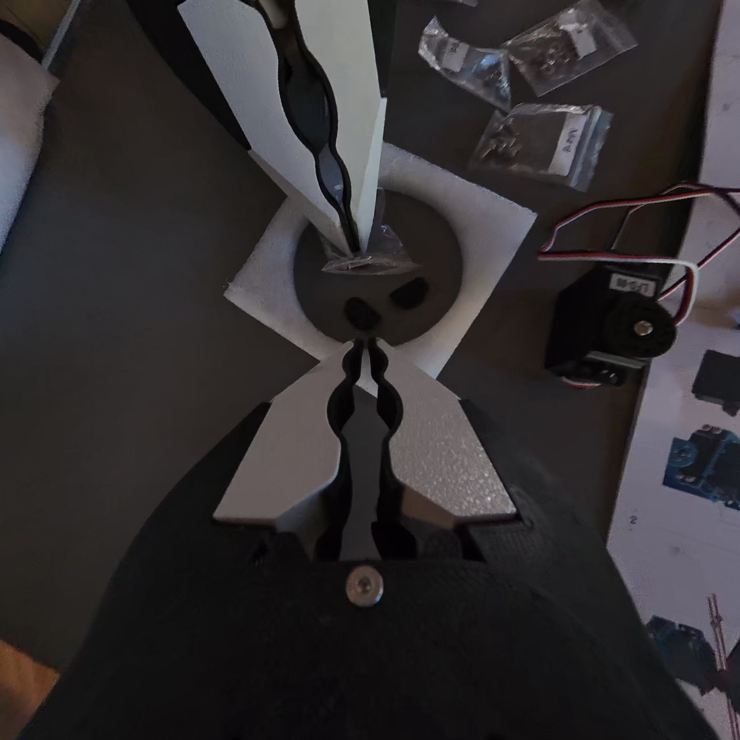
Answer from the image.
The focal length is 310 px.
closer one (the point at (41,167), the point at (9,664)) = point at (9,664)
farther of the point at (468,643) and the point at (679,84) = point at (679,84)
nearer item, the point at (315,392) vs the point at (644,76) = point at (315,392)
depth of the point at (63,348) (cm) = 19
